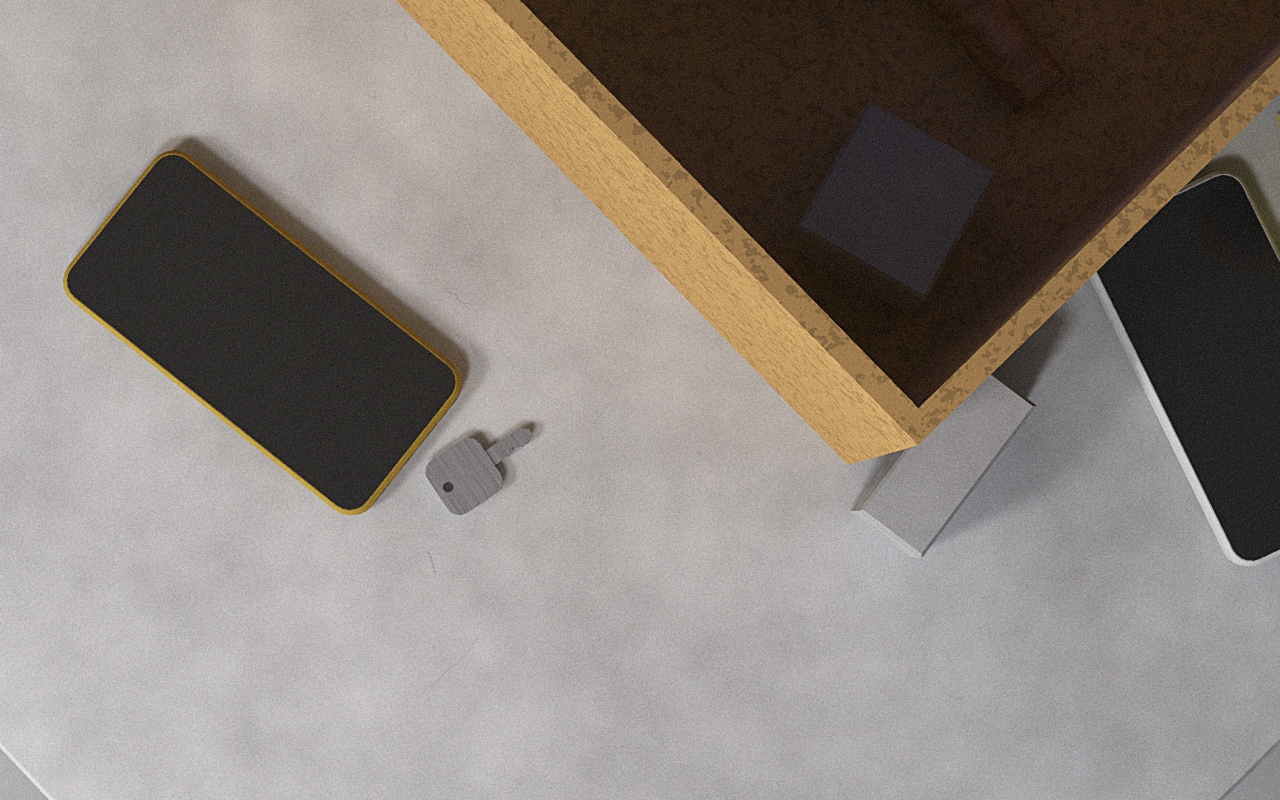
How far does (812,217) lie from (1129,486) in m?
0.166

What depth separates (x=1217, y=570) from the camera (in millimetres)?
812

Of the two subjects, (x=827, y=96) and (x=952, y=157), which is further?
(x=827, y=96)

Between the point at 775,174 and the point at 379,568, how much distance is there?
0.700 ft

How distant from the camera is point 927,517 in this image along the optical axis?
0.776 meters

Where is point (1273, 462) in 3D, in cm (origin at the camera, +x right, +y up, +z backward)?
(23.9, -2.4, -80.6)

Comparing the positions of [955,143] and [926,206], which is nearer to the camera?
[926,206]

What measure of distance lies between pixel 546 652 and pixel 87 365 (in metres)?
0.207

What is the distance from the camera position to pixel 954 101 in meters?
0.820

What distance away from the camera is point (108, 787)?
0.811m

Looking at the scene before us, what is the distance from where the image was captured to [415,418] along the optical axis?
80.9 cm

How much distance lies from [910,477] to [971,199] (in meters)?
0.103

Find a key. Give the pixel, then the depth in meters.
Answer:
(472,471), 0.812 meters

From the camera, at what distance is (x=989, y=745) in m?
0.809

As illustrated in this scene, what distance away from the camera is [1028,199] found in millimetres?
817

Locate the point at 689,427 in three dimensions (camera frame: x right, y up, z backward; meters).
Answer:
(0.019, -0.010, -0.816)

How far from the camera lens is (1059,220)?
81.7cm
